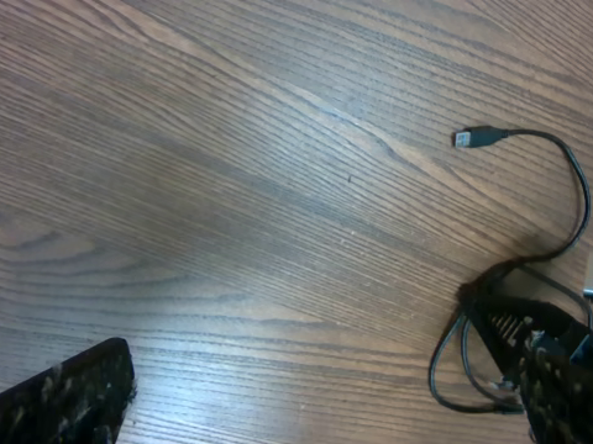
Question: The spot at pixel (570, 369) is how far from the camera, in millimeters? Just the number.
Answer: 75

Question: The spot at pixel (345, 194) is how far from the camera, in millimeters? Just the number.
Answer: 324

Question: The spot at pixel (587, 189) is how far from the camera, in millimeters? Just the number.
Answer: 355

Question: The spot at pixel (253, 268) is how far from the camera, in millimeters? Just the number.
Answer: 325

